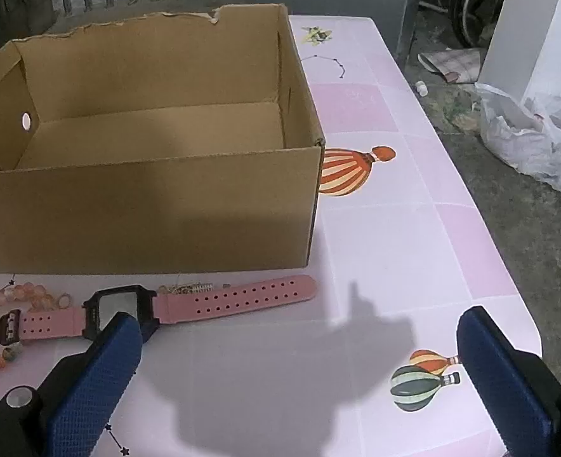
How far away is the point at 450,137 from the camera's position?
115.9 centimetres

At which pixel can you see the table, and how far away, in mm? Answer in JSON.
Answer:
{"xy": [403, 193], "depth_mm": 325}

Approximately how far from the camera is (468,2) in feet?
4.297

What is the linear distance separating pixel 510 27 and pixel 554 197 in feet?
2.007

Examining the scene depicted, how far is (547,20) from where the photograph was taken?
876 millimetres

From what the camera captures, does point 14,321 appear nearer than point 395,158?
Yes

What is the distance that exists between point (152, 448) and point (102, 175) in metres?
0.160

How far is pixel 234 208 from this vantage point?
0.222m

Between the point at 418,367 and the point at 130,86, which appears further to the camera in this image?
the point at 130,86

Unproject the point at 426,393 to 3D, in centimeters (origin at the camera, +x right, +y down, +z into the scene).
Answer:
(9.1, 10.6, 22.0)

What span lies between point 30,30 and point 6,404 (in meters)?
2.385

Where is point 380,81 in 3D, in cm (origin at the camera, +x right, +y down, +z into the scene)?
(12.2, -18.0, 44.5)

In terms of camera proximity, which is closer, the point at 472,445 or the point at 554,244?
the point at 472,445

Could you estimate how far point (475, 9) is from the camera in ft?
4.429

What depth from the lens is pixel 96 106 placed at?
388 mm

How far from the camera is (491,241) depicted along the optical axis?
297mm

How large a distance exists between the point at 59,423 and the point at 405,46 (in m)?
1.360

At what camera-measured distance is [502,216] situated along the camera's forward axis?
3.135 feet
